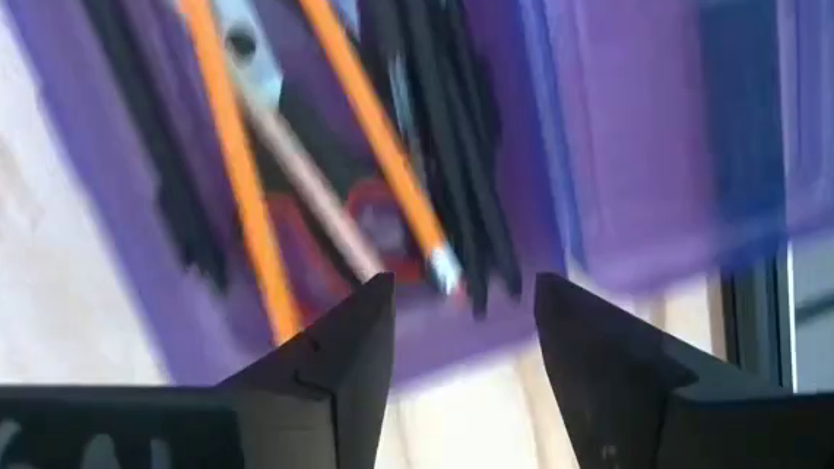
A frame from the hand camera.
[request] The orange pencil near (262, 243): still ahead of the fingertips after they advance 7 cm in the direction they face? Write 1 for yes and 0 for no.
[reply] 0
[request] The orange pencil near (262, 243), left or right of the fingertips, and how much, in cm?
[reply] Around 6.1 cm left.
